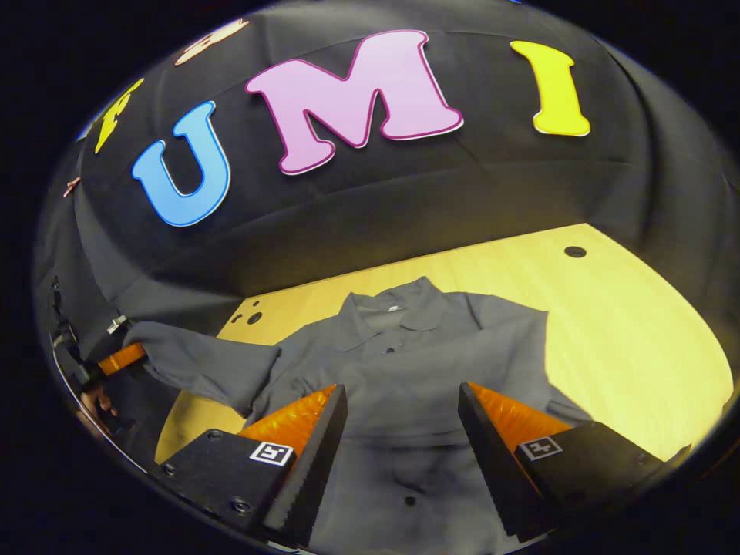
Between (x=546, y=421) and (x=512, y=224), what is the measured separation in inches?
22.26

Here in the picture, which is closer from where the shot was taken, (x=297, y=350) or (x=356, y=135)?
(x=356, y=135)

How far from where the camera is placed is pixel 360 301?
507 mm

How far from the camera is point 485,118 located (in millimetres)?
329

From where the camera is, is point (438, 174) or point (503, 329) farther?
point (438, 174)

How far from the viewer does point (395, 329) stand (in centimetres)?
42.1

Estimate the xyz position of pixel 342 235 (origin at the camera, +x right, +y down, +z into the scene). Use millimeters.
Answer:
(-64, -109, 558)

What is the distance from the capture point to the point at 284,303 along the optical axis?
65.8cm

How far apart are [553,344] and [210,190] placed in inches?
27.87

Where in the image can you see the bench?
(616, 331)

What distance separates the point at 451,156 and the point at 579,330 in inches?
16.18

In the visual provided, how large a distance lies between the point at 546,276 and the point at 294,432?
1.635ft

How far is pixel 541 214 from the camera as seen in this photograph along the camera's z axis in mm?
484

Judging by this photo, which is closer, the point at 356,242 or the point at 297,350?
the point at 297,350

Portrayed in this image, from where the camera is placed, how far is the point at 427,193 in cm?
46.9

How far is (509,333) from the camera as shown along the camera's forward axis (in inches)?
11.85

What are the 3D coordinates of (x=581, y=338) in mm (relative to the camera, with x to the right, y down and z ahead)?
(303, 100, 248)

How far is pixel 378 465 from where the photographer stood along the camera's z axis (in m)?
0.20
